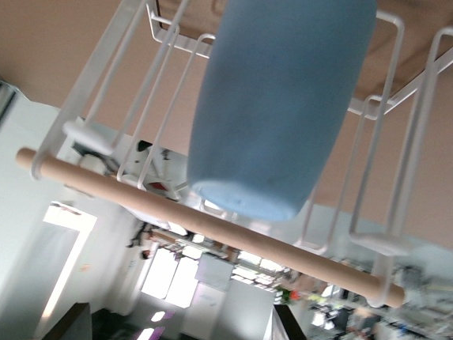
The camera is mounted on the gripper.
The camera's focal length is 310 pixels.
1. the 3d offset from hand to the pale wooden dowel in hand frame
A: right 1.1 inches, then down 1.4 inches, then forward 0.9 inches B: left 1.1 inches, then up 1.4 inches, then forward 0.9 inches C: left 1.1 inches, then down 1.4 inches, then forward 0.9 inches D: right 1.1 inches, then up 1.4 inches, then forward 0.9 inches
D: right 1.1 inches, then up 1.4 inches, then forward 0.9 inches
